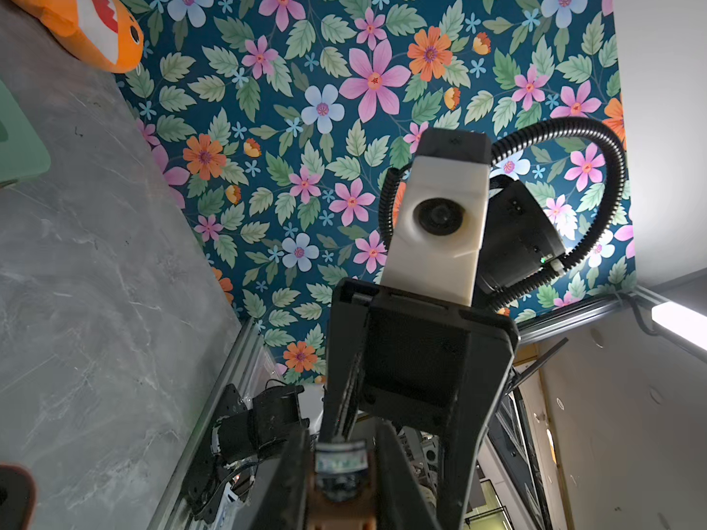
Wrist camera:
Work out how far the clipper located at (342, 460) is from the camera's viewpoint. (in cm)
7.5
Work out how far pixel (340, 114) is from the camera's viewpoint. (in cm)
66.5
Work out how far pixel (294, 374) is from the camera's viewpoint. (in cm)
87.2
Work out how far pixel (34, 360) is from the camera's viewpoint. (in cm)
30.6
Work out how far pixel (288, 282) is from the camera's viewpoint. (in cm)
78.0
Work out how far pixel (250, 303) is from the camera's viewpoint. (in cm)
79.4
